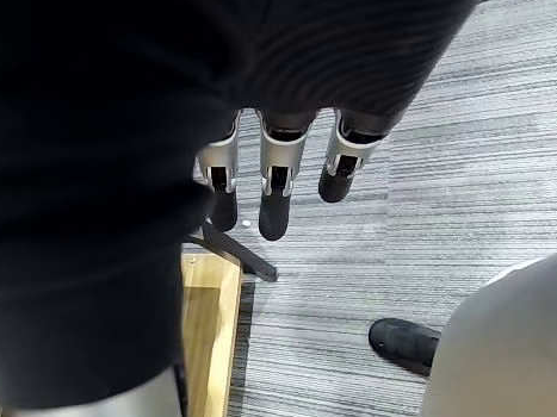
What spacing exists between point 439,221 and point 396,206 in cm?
6.7

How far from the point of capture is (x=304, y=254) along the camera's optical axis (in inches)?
24.75

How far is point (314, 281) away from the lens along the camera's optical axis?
60.4cm

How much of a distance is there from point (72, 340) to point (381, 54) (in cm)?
6.9

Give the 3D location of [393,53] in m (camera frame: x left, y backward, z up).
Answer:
(-0.020, -0.069, 0.027)

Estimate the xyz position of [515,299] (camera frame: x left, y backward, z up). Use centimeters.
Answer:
(-9.2, -14.4, -3.6)

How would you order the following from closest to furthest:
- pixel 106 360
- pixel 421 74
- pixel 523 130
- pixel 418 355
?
1. pixel 106 360
2. pixel 421 74
3. pixel 418 355
4. pixel 523 130

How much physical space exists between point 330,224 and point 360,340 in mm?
197

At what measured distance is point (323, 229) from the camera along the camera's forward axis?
2.074 ft

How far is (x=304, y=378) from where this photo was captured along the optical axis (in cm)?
55.3

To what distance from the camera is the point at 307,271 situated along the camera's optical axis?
2.020 ft

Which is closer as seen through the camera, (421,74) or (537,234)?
(421,74)

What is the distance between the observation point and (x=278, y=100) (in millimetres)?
77

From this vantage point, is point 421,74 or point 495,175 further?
point 495,175

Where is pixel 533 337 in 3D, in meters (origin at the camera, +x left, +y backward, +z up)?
(-0.089, -0.128, -0.046)

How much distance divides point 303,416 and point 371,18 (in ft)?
1.936

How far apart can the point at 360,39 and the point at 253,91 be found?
2.1 centimetres

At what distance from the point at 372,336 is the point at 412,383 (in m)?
0.081

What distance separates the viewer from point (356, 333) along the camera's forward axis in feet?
1.817

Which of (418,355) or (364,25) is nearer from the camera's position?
(364,25)

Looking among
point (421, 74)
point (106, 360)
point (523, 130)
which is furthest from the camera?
point (523, 130)

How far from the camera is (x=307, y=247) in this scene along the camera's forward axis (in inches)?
24.86

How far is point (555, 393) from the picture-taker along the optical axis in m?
0.115
